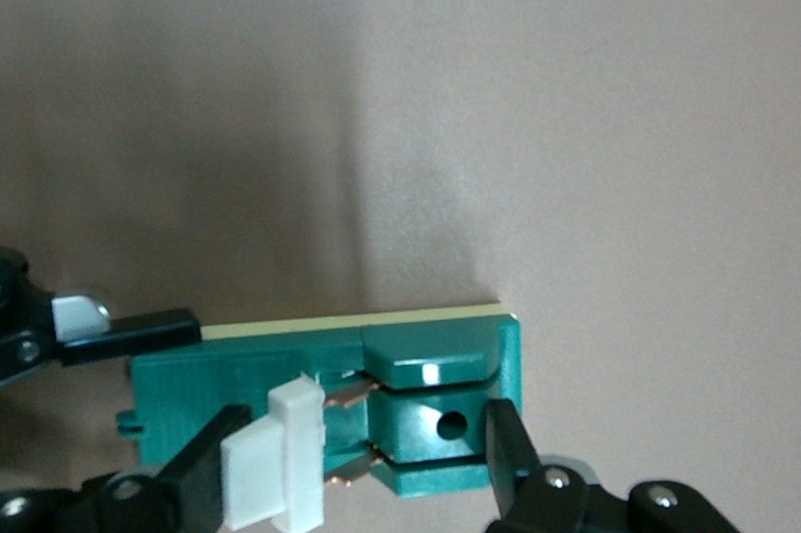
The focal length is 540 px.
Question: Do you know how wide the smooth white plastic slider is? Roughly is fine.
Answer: Roughly 25 millimetres.

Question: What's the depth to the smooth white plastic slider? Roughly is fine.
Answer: That's 132 millimetres.

